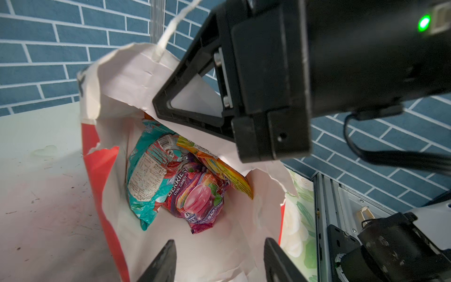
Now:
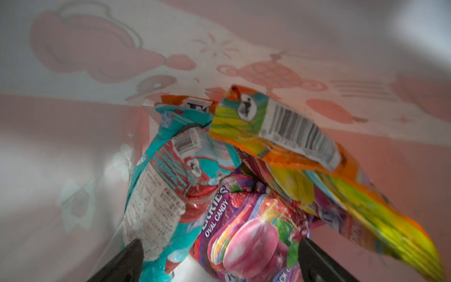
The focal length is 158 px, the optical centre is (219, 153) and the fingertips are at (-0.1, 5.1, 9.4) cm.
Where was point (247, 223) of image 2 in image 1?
[196, 186]
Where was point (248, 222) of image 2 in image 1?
[197, 186]
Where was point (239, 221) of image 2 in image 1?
[192, 186]
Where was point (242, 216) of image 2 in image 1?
[194, 183]
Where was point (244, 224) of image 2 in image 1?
[194, 187]
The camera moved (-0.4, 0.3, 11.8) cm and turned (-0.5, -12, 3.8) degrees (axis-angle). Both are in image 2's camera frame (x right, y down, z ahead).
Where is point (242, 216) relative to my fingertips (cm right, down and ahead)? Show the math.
In image 1: (194, 183)
Lens distortion: small, but non-square pixels can throw off triangulation
Depth by eye: about 13.8 cm
Right of the camera: about 2.0 cm
Down from the camera: about 5.1 cm
From the fingertips = (right, down, depth) - fingertips = (2.0, 5.1, 13.8) - (-0.1, 5.1, 9.4) = (2.1, 0.0, 4.4) cm
Is that point where the fingertips would close? no
